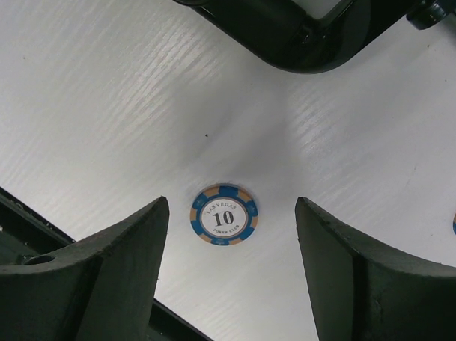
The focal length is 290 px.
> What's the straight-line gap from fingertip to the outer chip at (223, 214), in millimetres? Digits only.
27
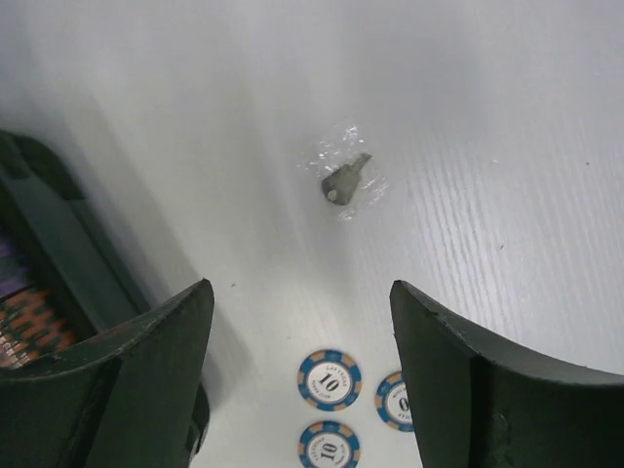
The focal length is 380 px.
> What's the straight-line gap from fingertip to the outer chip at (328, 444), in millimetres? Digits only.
148
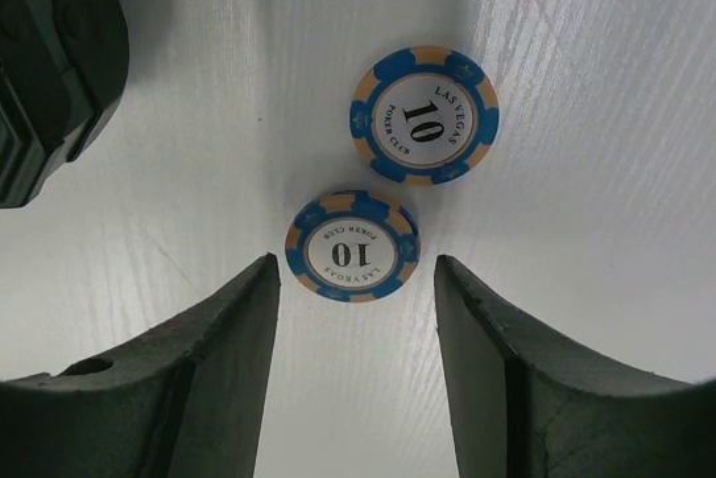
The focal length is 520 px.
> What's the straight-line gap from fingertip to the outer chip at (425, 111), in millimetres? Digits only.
48
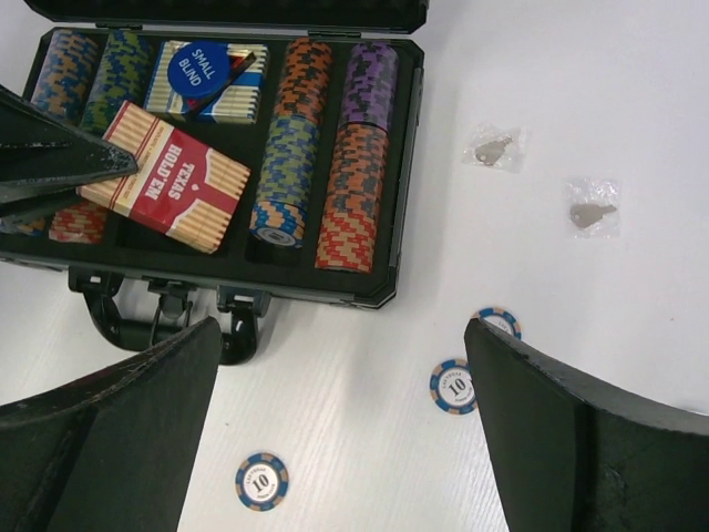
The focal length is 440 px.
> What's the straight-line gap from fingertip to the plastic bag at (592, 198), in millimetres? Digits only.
287
